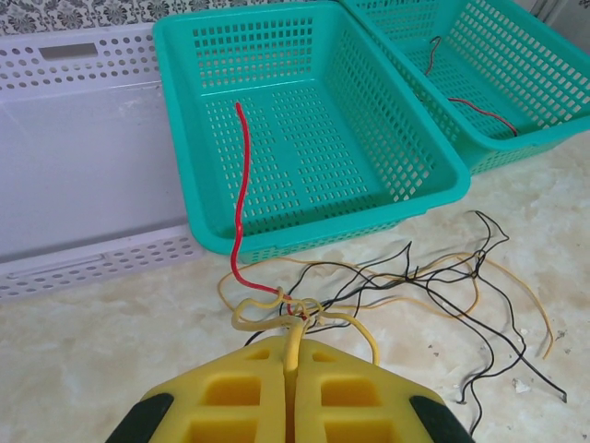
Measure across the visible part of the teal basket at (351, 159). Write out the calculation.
Physical size ~ 25.8 cm
Edge pixels: (176, 146), (416, 98)
Apparent size = sqrt((416 - 176)**2 + (146 - 98)**2) = 245 px
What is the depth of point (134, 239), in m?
0.306
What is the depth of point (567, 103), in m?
0.489
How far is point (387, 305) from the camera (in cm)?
37.8
